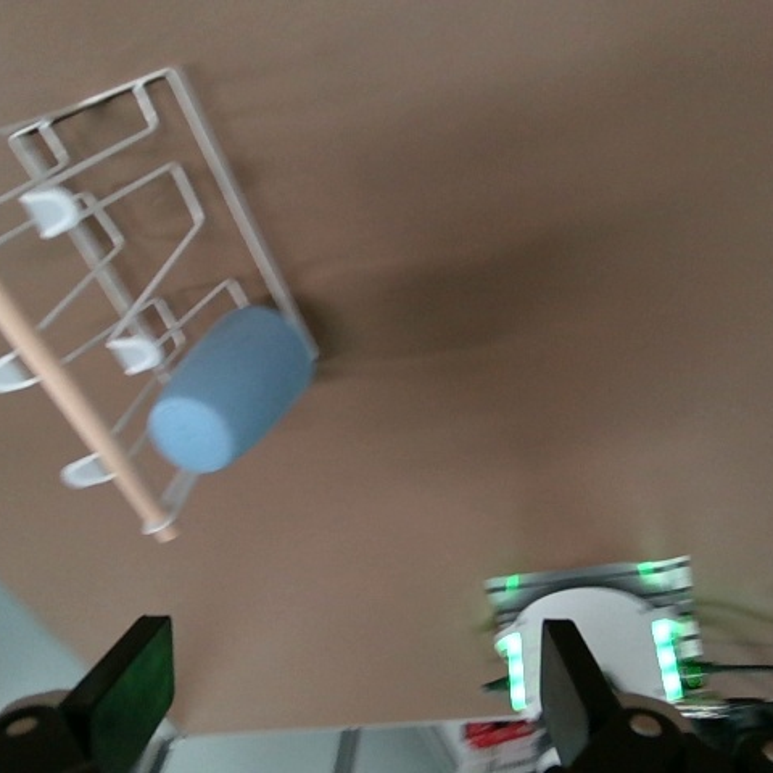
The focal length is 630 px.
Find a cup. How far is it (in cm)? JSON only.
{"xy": [231, 392], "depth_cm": 37.1}
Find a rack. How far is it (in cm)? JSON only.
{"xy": [123, 240], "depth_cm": 46.0}
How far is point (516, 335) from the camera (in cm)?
46.6
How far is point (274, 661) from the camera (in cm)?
76.4
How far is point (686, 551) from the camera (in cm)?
57.1
